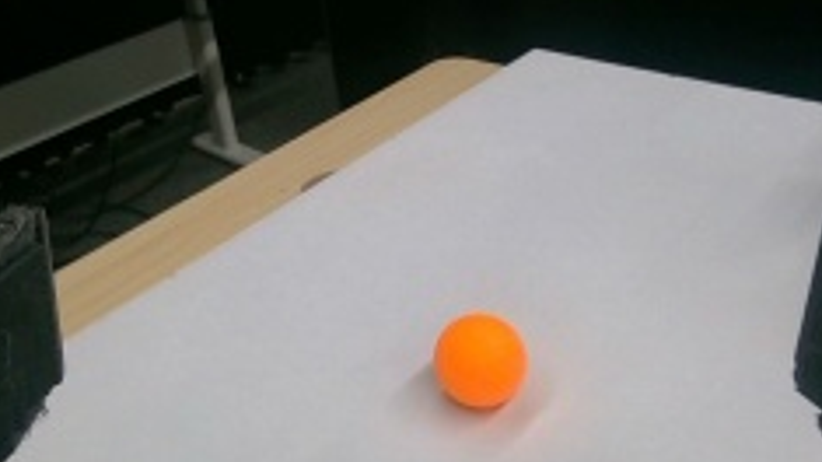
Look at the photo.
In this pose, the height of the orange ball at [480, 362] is 0.039 meters.
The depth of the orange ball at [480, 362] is 0.318 meters.
